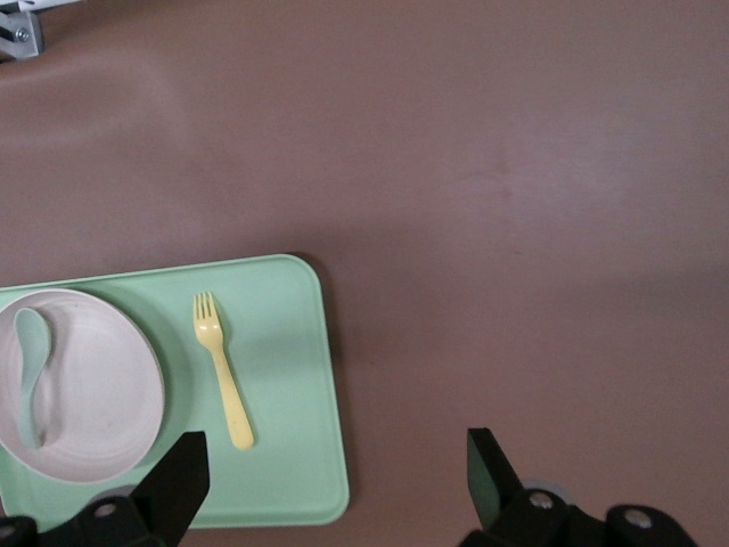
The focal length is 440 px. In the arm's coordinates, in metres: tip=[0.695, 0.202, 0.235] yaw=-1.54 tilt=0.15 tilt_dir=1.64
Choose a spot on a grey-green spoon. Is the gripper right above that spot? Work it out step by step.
Grey-green spoon: pixel (31, 327)
Spot straight below the gripper: (392, 308)
Gap right in the image ≈ -0.349 m
Gap up in the image ≈ -0.019 m
Image right, in the arm's axes = (cos(yaw), sin(yaw)) = (cos(-1.54), sin(-1.54)) = (0.031, -1.000)
Image up, in the arm's axes = (-sin(yaw), cos(yaw)) = (1.000, 0.031)
Move = gap right × image right + gap up × image up = -0.349 × (0.031, -1.000) + (-0.019) × (1.000, 0.031) = (-0.030, 0.348) m
Goal = tip + move = (0.695, 0.202) + (-0.030, 0.348) = (0.665, 0.550) m
Length of the move = √((-0.030)² + 0.348²) = 0.349 m
Lined up (within 0.02 m)? 0.349 ≥ 0.02, so no
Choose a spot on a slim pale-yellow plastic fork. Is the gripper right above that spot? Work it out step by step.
Slim pale-yellow plastic fork: pixel (206, 321)
Spot straight below the gripper: (392, 308)
Gap right in the image ≈ -0.177 m
Gap up in the image ≈ -0.015 m
Image right, in the arm's axes = (cos(yaw), sin(yaw)) = (cos(-1.54), sin(-1.54)) = (0.031, -1.000)
Image up, in the arm's axes = (-sin(yaw), cos(yaw)) = (1.000, 0.031)
Move = gap right × image right + gap up × image up = -0.177 × (0.031, -1.000) + (-0.015) × (1.000, 0.031) = (-0.020, 0.177) m
Goal = tip + move = (0.695, 0.202) + (-0.020, 0.177) = (0.675, 0.379) m
Length of the move = √((-0.020)² + 0.177²) = 0.178 m
Lined up (within 0.02 m)? 0.178 ≥ 0.02, so no
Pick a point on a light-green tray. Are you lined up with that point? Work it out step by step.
Light-green tray: pixel (287, 481)
Spot straight below the gripper: (392, 308)
Gap right in the image ≈ -0.105 m
Gap up in the image ≈ -0.177 m
Image right, in the arm's axes = (cos(yaw), sin(yaw)) = (cos(-1.54), sin(-1.54)) = (0.031, -1.000)
Image up, in the arm's axes = (-sin(yaw), cos(yaw)) = (1.000, 0.031)
Move = gap right × image right + gap up × image up = -0.105 × (0.031, -1.000) + (-0.177) × (1.000, 0.031) = (-0.180, 0.100) m
Goal = tip + move = (0.695, 0.202) + (-0.180, 0.100) = (0.515, 0.302) m
Length of the move = √((-0.180)² + 0.100²) = 0.206 m
Lined up (within 0.02 m)? 0.206 ≥ 0.02, so no
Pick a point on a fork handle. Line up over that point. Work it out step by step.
Fork handle: pixel (239, 426)
Spot straight below the gripper: (392, 308)
Gap right in the image ≈ -0.151 m
Gap up in the image ≈ -0.120 m
Image right, in the arm's axes = (cos(yaw), sin(yaw)) = (cos(-1.54), sin(-1.54)) = (0.031, -1.000)
Image up, in the arm's axes = (-sin(yaw), cos(yaw)) = (1.000, 0.031)
Move = gap right × image right + gap up × image up = -0.151 × (0.031, -1.000) + (-0.120) × (1.000, 0.031) = (-0.125, 0.147) m
Goal = tip + move = (0.695, 0.202) + (-0.125, 0.147) = (0.570, 0.349) m
Length of the move = √((-0.125)² + 0.147²) = 0.193 m
Lined up before the move (within 0.02 m)? 0.193 ≥ 0.02, so no
